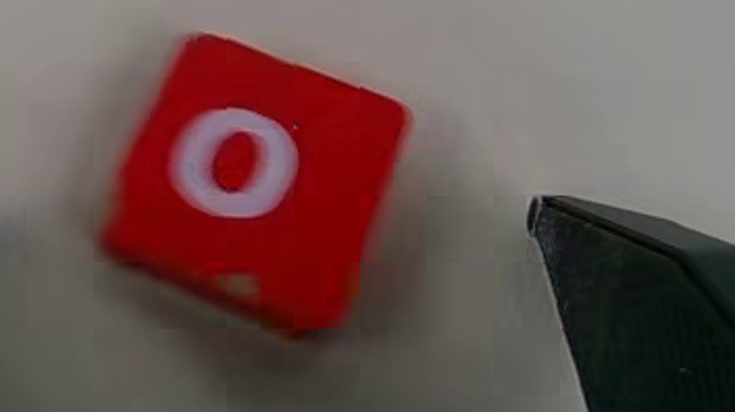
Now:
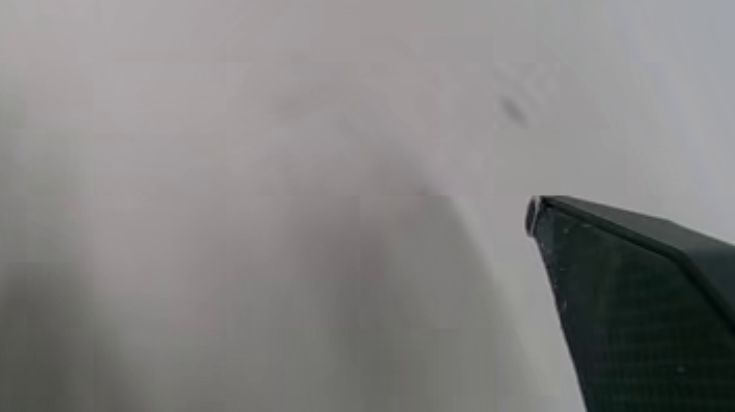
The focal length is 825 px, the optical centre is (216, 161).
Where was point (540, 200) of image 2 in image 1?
on the gripper
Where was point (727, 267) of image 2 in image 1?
on the gripper
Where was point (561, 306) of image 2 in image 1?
on the gripper
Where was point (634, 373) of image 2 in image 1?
on the gripper
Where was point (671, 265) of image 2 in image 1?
on the gripper
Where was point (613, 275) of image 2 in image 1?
on the gripper
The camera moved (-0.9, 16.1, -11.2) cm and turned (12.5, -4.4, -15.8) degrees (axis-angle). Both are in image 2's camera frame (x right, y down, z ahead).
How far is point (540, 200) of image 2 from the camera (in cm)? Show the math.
Match in image 1: it moves with the camera, so can't triangulate
Depth by eye ≈ 10.4 cm
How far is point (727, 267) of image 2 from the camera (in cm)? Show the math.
Match in image 1: it moves with the camera, so can't triangulate
Depth by eye ≈ 7.1 cm
